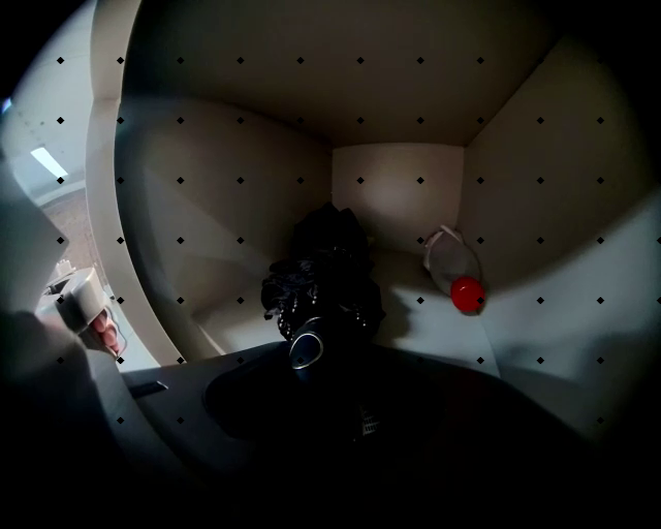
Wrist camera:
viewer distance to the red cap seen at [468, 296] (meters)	0.12
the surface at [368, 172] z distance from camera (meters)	0.30
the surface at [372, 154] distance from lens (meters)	0.28
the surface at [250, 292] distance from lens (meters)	0.18
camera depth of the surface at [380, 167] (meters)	0.29
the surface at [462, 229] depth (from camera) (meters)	0.22
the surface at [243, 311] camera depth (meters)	0.15
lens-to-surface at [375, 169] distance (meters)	0.29
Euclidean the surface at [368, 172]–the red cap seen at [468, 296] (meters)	0.30
